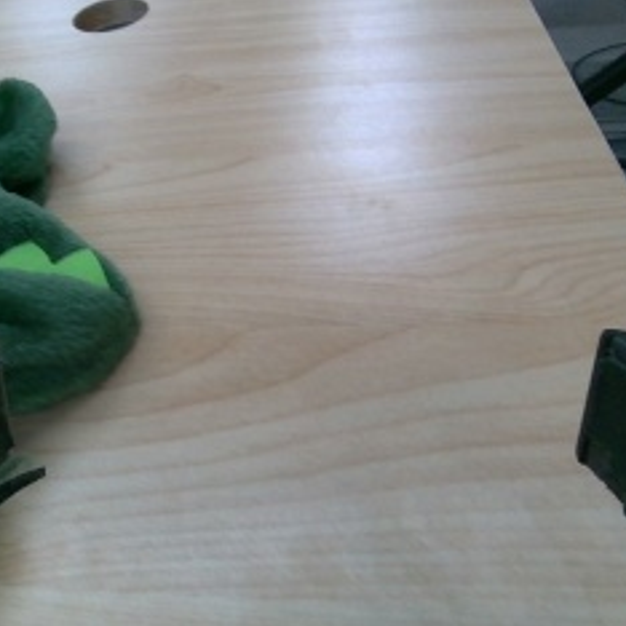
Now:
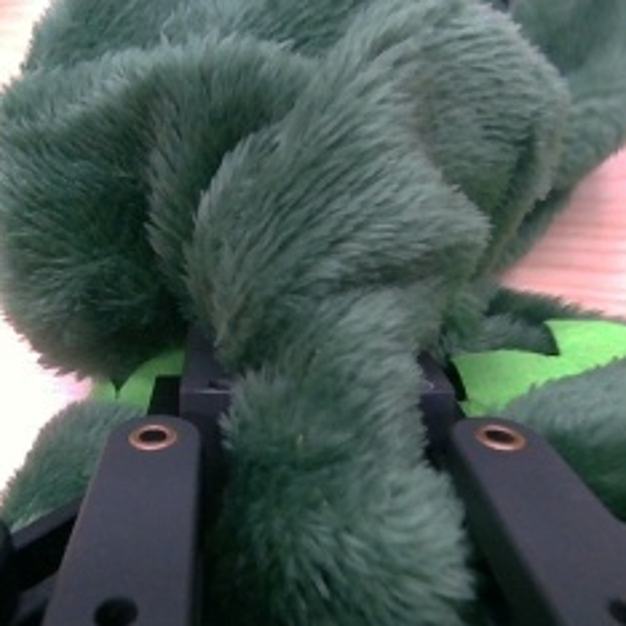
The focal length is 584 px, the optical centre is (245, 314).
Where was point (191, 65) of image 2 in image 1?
out of view
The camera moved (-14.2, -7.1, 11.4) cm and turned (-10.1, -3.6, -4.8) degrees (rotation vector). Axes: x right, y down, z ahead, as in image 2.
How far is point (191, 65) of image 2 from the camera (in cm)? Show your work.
Same point in image 1: out of view, so can't triangulate
Depth by eye ≈ 7.5 cm
